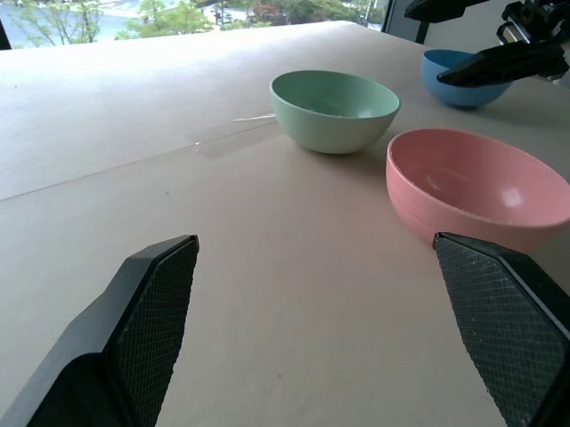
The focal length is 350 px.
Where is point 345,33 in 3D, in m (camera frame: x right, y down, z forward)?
(0.147, -0.450, 0.860)

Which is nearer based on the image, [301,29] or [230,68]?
[230,68]

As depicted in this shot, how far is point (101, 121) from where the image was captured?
1.290 feet

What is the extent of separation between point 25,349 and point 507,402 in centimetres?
21.6

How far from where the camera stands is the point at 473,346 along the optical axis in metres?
0.082

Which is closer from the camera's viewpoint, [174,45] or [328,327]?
[328,327]

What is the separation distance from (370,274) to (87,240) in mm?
199

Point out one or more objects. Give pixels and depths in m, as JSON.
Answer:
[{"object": "pink bowl", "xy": [481, 188], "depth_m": 0.305}]

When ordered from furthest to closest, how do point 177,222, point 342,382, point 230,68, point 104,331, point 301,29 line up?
point 301,29 → point 230,68 → point 177,222 → point 342,382 → point 104,331

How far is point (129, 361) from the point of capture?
6.3 centimetres

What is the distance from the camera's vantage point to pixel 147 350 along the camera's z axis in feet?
0.226

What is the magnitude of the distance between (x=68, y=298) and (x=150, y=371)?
0.566ft

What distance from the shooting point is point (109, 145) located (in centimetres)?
35.4

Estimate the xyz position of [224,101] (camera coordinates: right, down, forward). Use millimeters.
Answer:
(-80, -150, 463)

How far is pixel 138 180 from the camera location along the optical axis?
1.018 ft

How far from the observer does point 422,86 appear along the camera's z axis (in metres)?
0.583

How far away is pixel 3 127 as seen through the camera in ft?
1.214

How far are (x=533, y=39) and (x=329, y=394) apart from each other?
323mm
